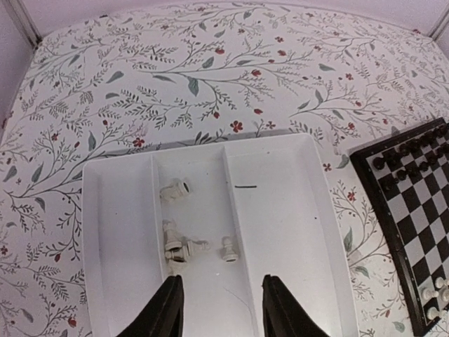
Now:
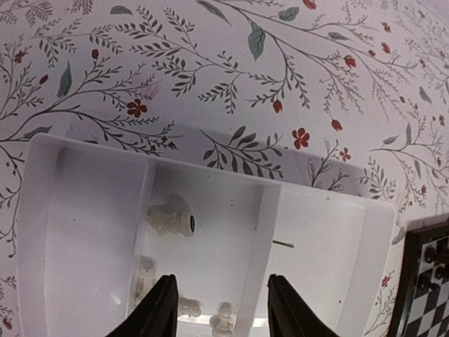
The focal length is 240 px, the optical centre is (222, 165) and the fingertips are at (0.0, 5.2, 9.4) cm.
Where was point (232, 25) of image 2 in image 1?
[177, 83]
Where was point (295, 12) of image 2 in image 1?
[212, 60]
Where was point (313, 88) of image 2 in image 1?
[235, 97]
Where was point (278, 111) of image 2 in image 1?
[218, 117]
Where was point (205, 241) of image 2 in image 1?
[198, 198]
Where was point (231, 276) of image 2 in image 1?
[222, 216]
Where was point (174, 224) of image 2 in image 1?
[176, 190]
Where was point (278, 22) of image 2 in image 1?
[203, 70]
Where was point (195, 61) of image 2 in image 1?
[162, 108]
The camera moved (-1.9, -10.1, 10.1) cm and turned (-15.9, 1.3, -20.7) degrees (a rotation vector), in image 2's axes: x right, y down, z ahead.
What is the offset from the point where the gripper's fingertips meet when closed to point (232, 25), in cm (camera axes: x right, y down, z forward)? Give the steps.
In image 1: (177, 83)
Lens distortion: too large to triangulate
Depth by eye ≈ 18.3 cm
Right of the camera ≈ 0.9 cm
Down from the camera ≈ -12.0 cm
From the fingertips = (right, down, depth) - fingertips = (0.9, -12.0, 18.3) - (0.0, 5.2, 9.4) = (0.9, -17.2, 8.9) cm
Between the fingers? no
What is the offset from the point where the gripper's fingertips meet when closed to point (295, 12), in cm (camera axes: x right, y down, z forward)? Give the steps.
In image 1: (212, 60)
Lens distortion: too large to triangulate
Depth by eye ≈ 19.5 cm
Right of the camera ≈ 7.2 cm
Down from the camera ≈ -14.9 cm
From the fingertips = (right, down, depth) - fingertips = (7.2, -14.9, 19.5) - (0.0, 5.2, 9.4) = (7.2, -20.1, 10.1) cm
Between the fingers? no
